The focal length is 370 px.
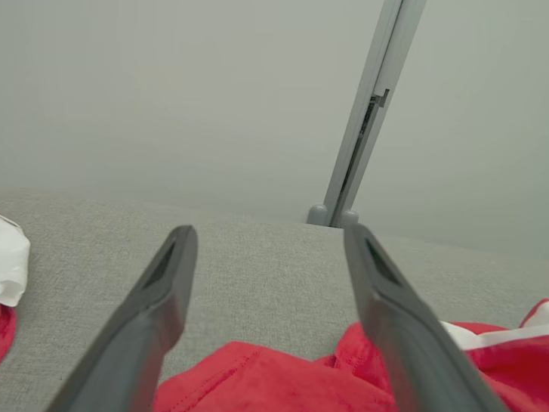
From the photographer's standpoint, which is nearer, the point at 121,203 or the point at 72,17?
the point at 121,203

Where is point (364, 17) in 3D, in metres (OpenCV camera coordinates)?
(0.156, -0.328, 0.641)

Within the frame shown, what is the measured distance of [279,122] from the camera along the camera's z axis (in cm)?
72.1

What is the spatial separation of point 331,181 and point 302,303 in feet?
1.65

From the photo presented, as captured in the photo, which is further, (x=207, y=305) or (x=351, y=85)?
(x=351, y=85)

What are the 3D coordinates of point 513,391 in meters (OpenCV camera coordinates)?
(0.148, 0.115, 0.223)

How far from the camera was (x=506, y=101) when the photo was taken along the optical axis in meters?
0.72

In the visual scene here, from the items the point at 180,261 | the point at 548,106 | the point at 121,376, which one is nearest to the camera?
the point at 121,376

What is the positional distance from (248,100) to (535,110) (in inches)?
22.63

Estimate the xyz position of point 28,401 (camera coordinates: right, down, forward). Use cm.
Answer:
(-13.9, 11.0, 20.5)

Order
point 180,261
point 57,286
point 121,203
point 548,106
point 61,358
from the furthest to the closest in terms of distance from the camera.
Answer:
point 548,106 > point 121,203 > point 57,286 > point 61,358 > point 180,261

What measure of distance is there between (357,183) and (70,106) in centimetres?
58.0

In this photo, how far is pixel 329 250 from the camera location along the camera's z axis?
0.41 m

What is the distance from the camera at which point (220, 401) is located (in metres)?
0.20

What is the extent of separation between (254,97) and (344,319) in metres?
0.50

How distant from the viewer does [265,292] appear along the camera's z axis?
32.1cm

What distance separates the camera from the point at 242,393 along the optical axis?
20.7 centimetres

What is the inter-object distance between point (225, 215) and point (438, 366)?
399mm

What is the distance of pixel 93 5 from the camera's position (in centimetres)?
61.0

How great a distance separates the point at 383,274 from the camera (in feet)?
0.28

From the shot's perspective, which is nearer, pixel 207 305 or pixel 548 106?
pixel 207 305

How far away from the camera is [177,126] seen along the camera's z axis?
0.71 metres

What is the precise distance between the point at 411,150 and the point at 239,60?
1.273 ft
